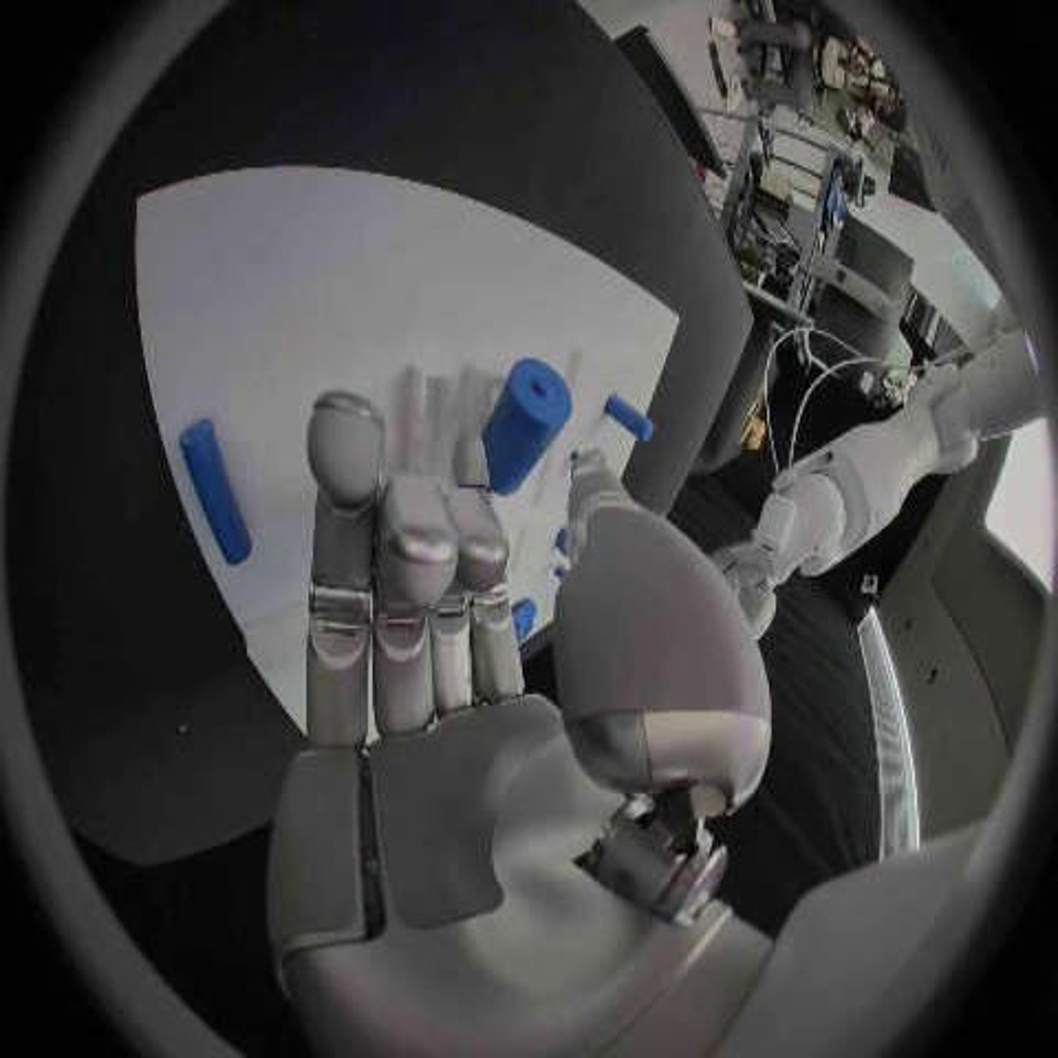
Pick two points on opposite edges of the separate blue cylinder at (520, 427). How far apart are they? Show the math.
Real span ~ 3.0 cm
Edge pixels: (492, 413), (549, 442)
Apparent span = sqrt((549 - 492)**2 + (442 - 413)**2) = 64 px
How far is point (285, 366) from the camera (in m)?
0.087
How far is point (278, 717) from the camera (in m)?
0.155
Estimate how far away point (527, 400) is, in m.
0.127
